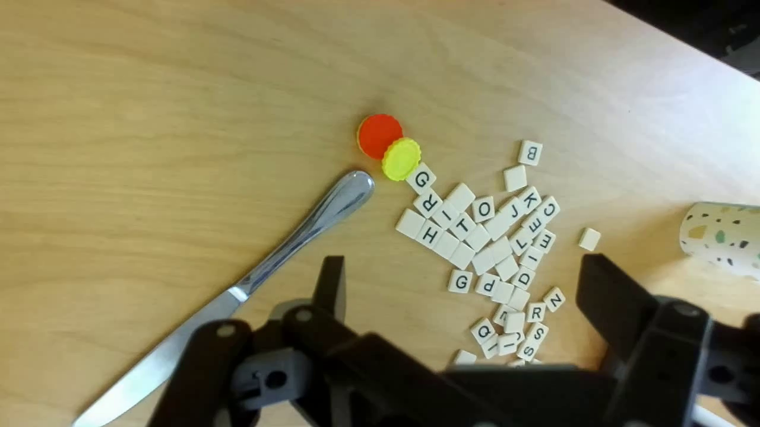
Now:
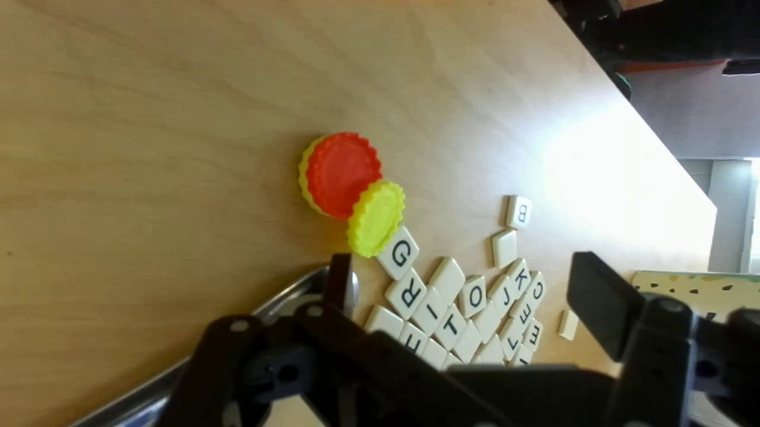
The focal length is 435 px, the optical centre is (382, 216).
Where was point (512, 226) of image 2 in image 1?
[522, 163]
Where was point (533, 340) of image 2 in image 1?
[544, 245]
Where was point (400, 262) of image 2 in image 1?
[421, 184]
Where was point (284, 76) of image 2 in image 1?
[346, 86]
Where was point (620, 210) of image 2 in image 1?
[668, 147]
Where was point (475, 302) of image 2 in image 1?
[484, 213]
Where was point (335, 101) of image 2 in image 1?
[377, 94]
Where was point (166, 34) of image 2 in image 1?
[289, 77]
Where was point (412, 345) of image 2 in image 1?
[431, 233]
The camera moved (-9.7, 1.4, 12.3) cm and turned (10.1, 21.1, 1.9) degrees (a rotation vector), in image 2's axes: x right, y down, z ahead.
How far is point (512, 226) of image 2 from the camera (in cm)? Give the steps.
In image 1: (522, 163)
Lens distortion: small
Without the rotation = (522, 163) rotated by (-10.1, -21.1, -1.9) degrees = (356, 240)
Shift in x = 356 - 512 = -156 px
Pixels from centre = 356 - 382 = -26 px
Depth = (focal length × move right - pixels from centre × move ahead) / shift = (435 × (-9.7) - (-26) × 12.3) / (-156) = (-4219.5 - (-319.8)) / (-156) = -3899.7 / (-156) = 25.0 cm
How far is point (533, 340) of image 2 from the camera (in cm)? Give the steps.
In image 1: (544, 245)
Lens distortion: small
Without the rotation = (544, 245) rotated by (-10.1, -21.1, -1.9) degrees = (381, 317)
Shift in x = 381 - 533 = -152 px
Pixels from centre = 381 - 382 = -1 px
Depth = (focal length × move right - pixels from centre × move ahead) / shift = (435 × (-9.7) - (-1) × 12.3) / (-152) = (-4219.5 - (-12.3)) / (-152) = -4207.2 / (-152) = 27.7 cm
